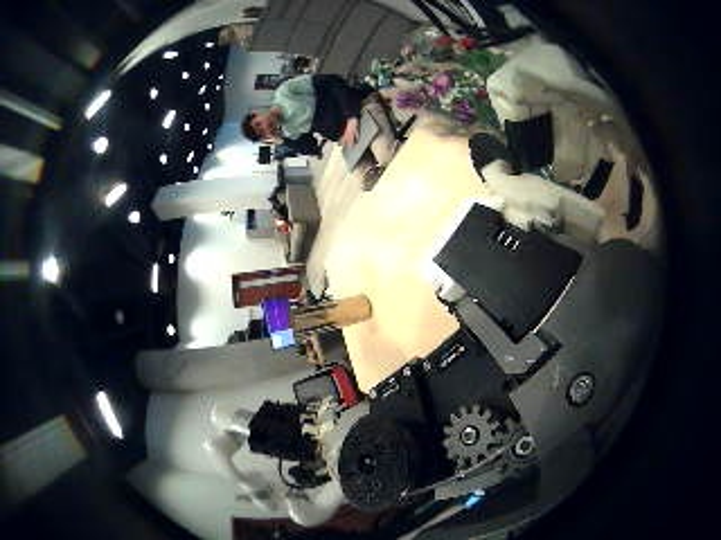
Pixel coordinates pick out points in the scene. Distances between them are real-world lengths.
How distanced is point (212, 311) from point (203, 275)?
0.94m

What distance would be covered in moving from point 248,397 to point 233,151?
665.9cm

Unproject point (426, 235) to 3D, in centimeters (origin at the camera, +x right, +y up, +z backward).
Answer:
(17.2, 7.5, -39.2)

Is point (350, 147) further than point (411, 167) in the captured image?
Yes

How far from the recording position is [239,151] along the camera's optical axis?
4269 millimetres

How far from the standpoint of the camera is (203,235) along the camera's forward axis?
3609 mm

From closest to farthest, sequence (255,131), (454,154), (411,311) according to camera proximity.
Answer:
1. (454,154)
2. (411,311)
3. (255,131)

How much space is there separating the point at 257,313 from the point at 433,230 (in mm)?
4246

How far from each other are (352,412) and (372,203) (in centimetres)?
270.2

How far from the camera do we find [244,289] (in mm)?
3772

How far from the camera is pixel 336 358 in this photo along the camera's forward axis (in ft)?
8.03

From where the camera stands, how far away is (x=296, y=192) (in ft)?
9.94

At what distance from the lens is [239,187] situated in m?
2.92

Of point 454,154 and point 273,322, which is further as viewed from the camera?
point 273,322

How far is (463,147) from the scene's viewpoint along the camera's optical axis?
26.9 centimetres

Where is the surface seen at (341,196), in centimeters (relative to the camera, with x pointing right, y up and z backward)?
(-20.3, 96.7, -228.6)

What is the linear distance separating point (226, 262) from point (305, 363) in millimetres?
3276

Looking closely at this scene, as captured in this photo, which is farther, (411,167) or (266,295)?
(266,295)

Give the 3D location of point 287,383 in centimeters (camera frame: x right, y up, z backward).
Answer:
(-99.1, -170.6, -205.2)

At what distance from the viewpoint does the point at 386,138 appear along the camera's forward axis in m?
0.71

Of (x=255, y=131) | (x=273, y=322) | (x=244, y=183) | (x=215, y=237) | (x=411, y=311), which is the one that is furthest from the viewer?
(x=215, y=237)

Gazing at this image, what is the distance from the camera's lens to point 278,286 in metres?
4.20

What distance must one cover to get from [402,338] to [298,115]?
1335 millimetres
